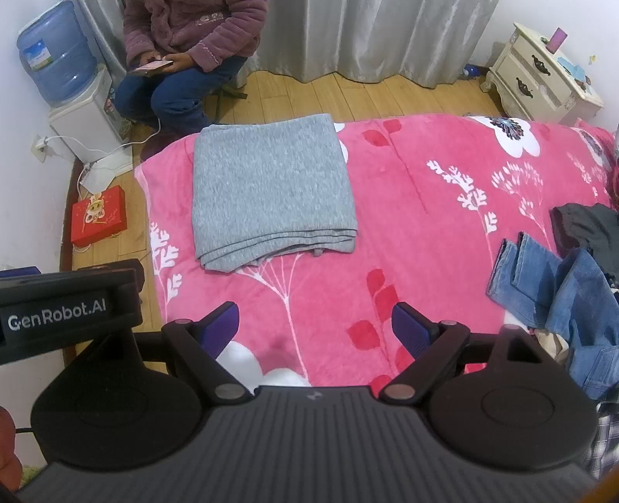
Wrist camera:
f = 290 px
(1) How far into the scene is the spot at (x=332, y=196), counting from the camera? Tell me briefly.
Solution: It's 41.6 cm away.
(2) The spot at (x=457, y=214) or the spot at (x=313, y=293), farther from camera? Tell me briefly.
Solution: The spot at (x=457, y=214).
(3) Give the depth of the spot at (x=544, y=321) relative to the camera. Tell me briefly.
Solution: Around 41.4 cm.
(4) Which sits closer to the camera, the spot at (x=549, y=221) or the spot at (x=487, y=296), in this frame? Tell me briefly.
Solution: The spot at (x=487, y=296) is in front.
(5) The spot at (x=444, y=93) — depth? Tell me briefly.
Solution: Maybe 131.0 cm.
